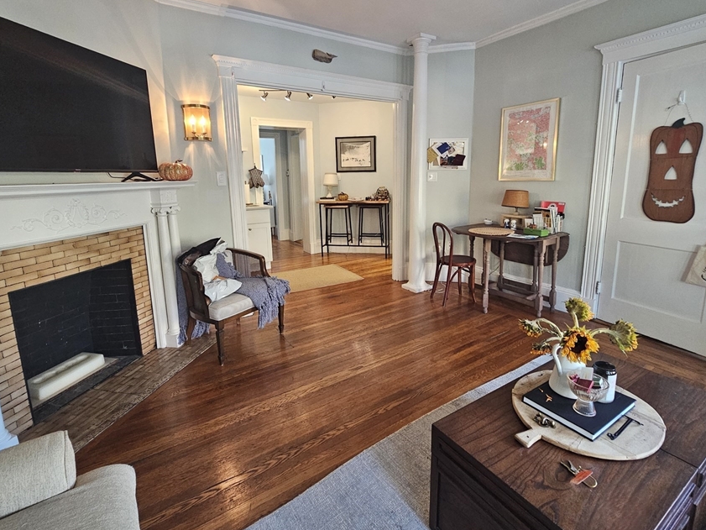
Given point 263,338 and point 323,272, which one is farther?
point 323,272

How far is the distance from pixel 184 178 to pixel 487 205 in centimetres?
309

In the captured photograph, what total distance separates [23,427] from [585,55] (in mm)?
4718

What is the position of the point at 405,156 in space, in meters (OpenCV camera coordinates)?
(0.65, -1.33, 4.28)

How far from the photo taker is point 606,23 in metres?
2.80

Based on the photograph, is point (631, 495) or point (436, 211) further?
point (436, 211)

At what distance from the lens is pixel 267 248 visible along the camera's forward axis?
17.6 ft

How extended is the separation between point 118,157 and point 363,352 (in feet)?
7.17

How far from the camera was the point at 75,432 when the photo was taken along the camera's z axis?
1.97m

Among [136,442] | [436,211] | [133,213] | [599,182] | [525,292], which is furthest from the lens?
[436,211]

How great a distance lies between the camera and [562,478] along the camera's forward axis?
1.07 meters

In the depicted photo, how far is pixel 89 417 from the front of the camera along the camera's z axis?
2082 millimetres

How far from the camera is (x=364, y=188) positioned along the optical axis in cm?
614

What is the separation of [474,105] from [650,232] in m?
2.15

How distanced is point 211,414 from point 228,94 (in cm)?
255

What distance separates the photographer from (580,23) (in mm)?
2945

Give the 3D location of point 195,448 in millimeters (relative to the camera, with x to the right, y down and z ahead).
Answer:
(-793, 918, 1852)

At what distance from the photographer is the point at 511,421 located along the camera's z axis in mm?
1302

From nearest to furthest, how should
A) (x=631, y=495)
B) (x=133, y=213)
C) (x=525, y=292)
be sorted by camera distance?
(x=631, y=495)
(x=133, y=213)
(x=525, y=292)

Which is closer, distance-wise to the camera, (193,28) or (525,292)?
(193,28)

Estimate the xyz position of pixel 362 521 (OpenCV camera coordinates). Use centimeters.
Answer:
(4, 100, 146)

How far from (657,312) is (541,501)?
262 cm

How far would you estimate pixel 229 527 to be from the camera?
1.46 meters
